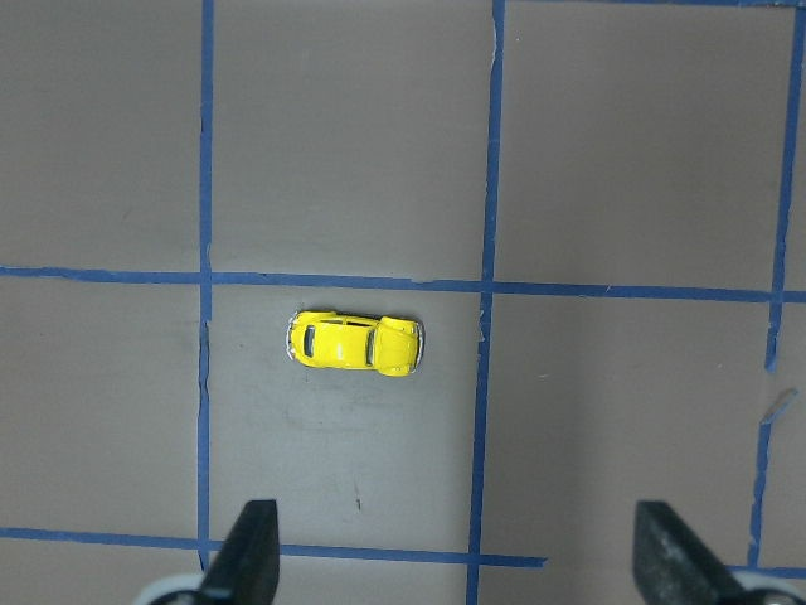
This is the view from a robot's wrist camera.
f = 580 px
- Find the left/right offset of the yellow beetle car at (325, 339) relative to the tips of the gripper. I need it in centimeters.
- Estimate: 7.9 cm to the left.
- How far does the TCP still need to travel forward to reach the level of the yellow beetle car at (325, 339)? I need it in centimeters.
- 30.6 cm.
